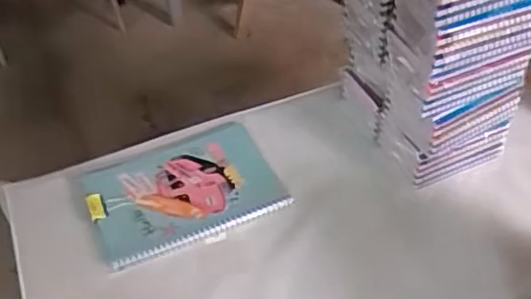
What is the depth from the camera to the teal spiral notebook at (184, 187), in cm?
72.8
